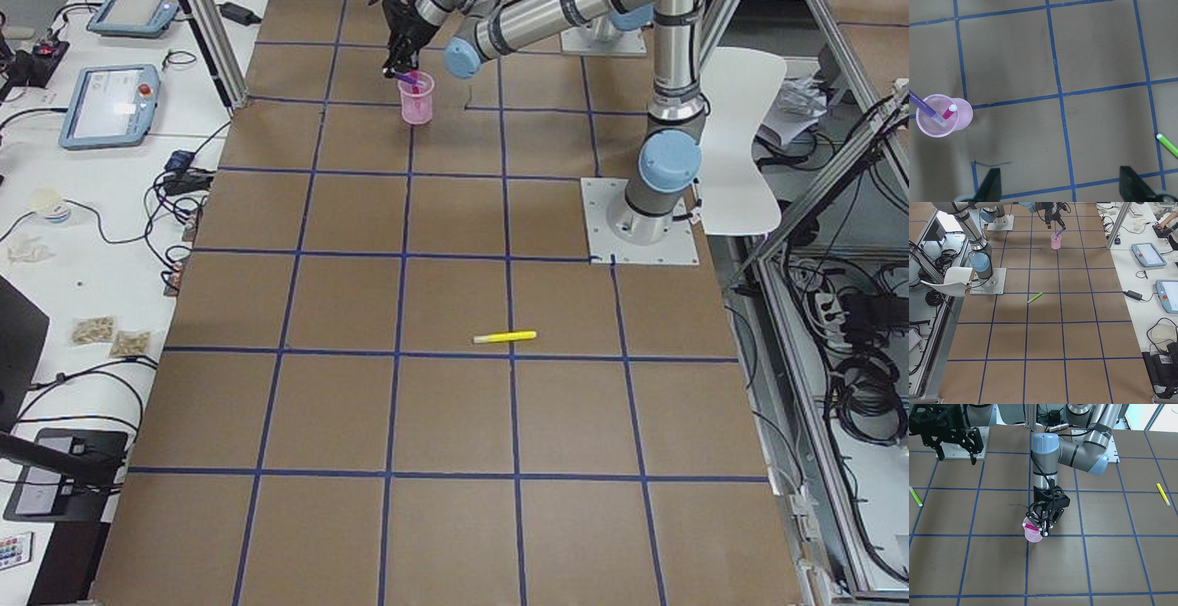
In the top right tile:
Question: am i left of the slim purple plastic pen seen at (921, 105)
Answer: no

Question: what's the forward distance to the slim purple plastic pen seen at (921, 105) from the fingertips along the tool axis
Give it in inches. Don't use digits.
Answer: eight inches

